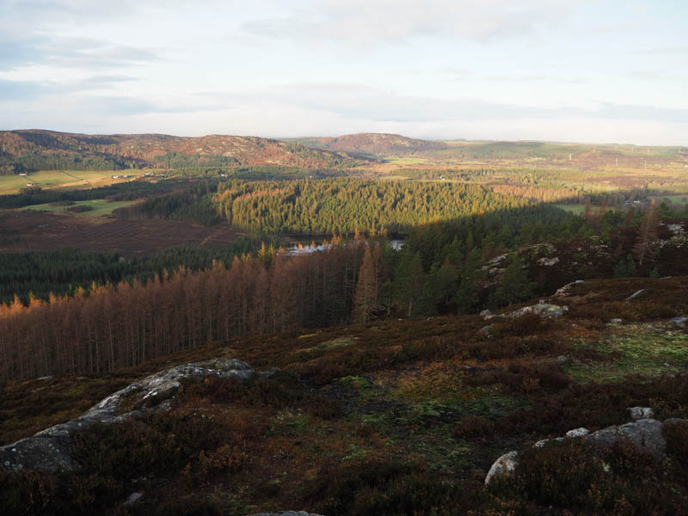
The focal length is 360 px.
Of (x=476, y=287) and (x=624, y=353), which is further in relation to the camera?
(x=476, y=287)

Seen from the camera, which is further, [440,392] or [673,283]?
[673,283]

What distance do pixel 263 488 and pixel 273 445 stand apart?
2.49 meters

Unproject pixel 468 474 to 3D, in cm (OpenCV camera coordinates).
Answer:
(344, 599, 984)

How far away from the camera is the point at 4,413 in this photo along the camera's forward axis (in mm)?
30625

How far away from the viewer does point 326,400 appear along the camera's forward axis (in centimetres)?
1605

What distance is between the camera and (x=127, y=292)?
3093 inches

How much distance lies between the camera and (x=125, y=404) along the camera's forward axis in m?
17.2

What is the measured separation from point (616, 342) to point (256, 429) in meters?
19.3

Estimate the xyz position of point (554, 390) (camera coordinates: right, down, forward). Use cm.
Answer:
(878, 555, 1484)

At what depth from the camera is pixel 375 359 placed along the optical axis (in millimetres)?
21094

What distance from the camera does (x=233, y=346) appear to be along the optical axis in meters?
52.5

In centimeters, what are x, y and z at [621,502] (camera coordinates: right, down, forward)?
(536, 473, 688)

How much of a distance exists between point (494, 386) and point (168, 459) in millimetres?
12974

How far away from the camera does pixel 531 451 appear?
9180 millimetres

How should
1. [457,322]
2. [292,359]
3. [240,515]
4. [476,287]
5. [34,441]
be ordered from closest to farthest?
1. [240,515]
2. [34,441]
3. [292,359]
4. [457,322]
5. [476,287]

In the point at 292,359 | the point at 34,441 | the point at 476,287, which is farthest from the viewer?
the point at 476,287

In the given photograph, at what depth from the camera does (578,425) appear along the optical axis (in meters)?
11.6

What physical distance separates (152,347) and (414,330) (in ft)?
226

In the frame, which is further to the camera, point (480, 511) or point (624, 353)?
point (624, 353)

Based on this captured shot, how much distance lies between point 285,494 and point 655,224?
94.6 meters

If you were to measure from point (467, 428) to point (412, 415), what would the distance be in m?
2.56

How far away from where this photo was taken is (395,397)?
53.2ft
